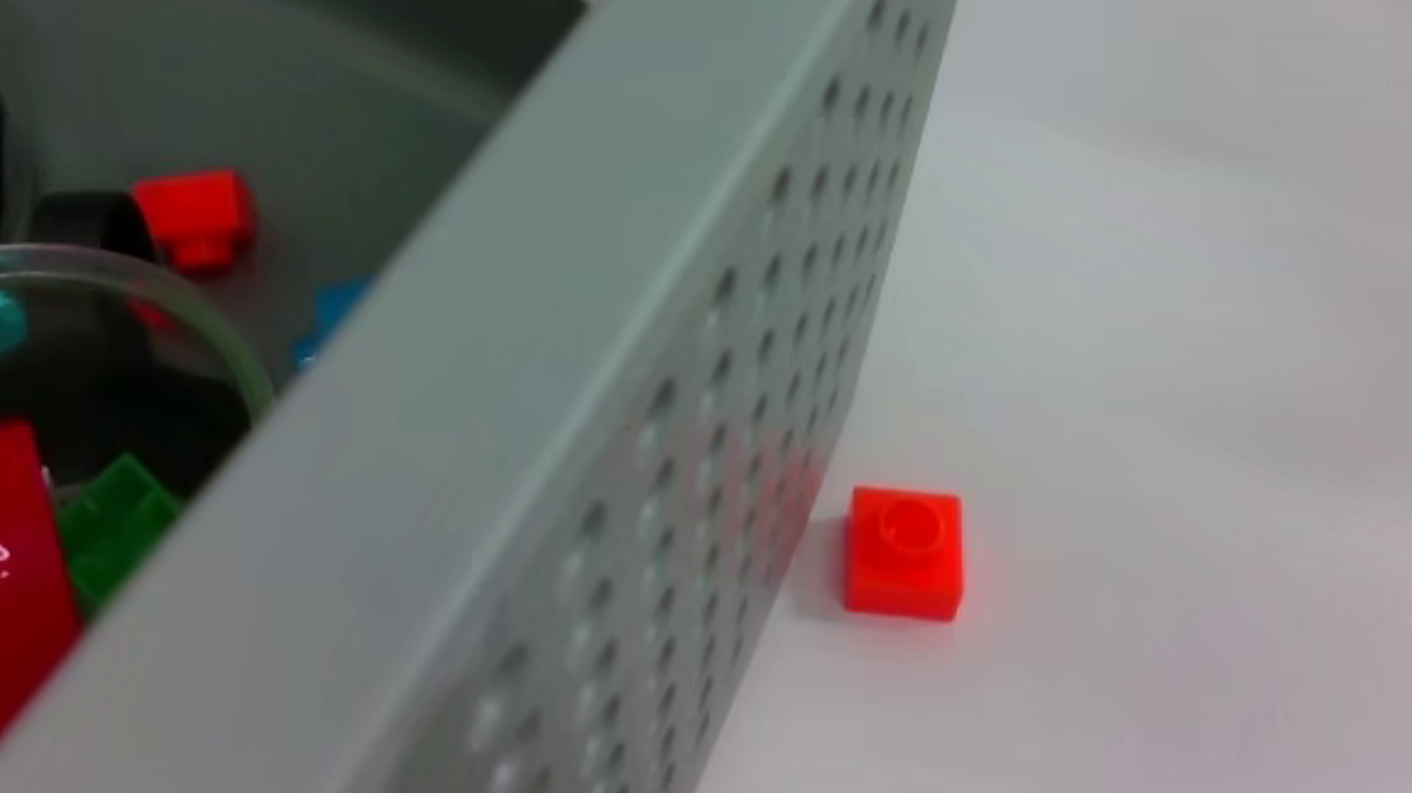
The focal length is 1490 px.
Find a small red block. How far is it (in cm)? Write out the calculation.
Position in the image: (906, 554)
Opposite edges: (897, 619), (910, 489)
Apparent span = √((910 - 897)² + (619 - 489)²) = 131 px
Actual span ≈ 1.9 cm
Distance from the camera = focal length × actual span / apparent span = 1490 × 1.9 / 131 = 21.6 cm
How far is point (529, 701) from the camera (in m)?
0.093
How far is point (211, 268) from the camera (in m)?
0.254
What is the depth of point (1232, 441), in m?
0.235
